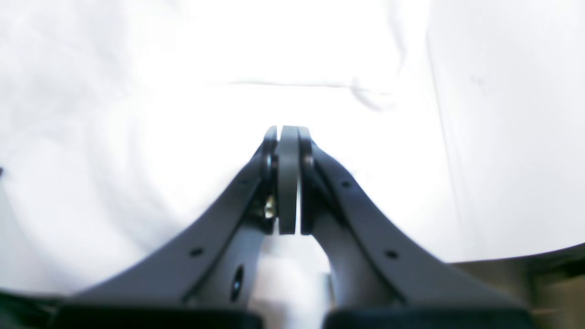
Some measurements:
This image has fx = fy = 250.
<question>Which one's nearer, pixel (513, 108) or the cloth seen at (137, 136)?
Options: pixel (513, 108) | the cloth seen at (137, 136)</question>
<answer>the cloth seen at (137, 136)</answer>
<question>Which one's nearer, pixel (86, 167) or pixel (373, 82)?
Options: pixel (86, 167) | pixel (373, 82)</question>
<answer>pixel (86, 167)</answer>
<question>Between pixel (68, 66) and pixel (146, 126), what's the distance?
Options: 6.1cm | 16.9cm | 10.1cm | 28.1cm</question>
<answer>6.1cm</answer>
<question>How far is it from the cloth seen at (137, 136) over to pixel (513, 108)?
Options: 14.5cm | 25.0cm | 8.4cm | 4.9cm</question>
<answer>25.0cm</answer>
<question>Depth of pixel (146, 126) from the viewer?
Options: 14.9cm | 7.4cm</question>
<answer>14.9cm</answer>
<question>what is distance between pixel (116, 160) and pixel (500, 179)
Options: 24.0cm | 13.5cm | 42.5cm</question>
<answer>24.0cm</answer>
<question>How far off is pixel (68, 66) from whoever took this picture?
Options: 15.0cm | 7.7cm</question>
<answer>15.0cm</answer>
<question>Could you estimate how far pixel (116, 160) is from the camera?
Options: 3.5cm | 7.1cm | 29.1cm | 14.3cm</question>
<answer>14.3cm</answer>
